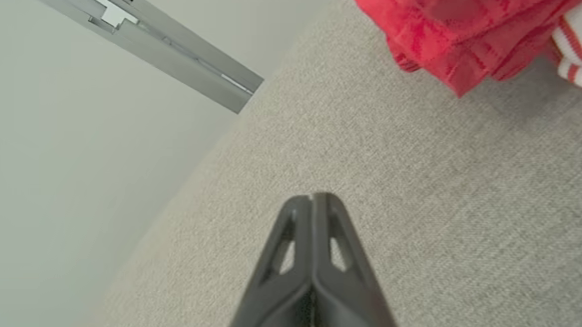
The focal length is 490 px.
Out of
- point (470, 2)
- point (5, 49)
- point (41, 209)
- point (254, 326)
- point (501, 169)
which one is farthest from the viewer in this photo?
point (41, 209)

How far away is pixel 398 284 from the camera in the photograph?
191 mm

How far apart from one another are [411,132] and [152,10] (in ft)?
1.823

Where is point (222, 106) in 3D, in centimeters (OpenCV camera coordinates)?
(-10.5, -8.8, 77.7)

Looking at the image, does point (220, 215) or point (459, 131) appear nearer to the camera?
point (459, 131)

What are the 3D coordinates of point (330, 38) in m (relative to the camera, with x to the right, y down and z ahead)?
(0.028, -0.086, 0.343)

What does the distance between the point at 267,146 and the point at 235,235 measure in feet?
0.214

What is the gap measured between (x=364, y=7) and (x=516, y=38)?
66 mm

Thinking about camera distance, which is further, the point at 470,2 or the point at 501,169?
the point at 501,169

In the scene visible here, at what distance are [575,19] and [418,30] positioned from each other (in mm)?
49

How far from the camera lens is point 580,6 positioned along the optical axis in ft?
0.451

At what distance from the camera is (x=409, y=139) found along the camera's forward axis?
0.223m

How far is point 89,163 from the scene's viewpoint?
2.597ft

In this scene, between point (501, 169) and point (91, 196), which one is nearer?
point (501, 169)

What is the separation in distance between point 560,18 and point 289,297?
12.2 cm

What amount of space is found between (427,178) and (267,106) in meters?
0.197

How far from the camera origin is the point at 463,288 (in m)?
0.168

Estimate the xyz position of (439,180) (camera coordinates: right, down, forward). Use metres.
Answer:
(0.060, 0.007, 0.198)

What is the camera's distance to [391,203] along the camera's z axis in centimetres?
21.3

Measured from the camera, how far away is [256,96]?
43.1 cm

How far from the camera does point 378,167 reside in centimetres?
23.1

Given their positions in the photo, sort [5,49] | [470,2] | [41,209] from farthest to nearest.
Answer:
1. [41,209]
2. [5,49]
3. [470,2]

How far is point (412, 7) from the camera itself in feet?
0.570
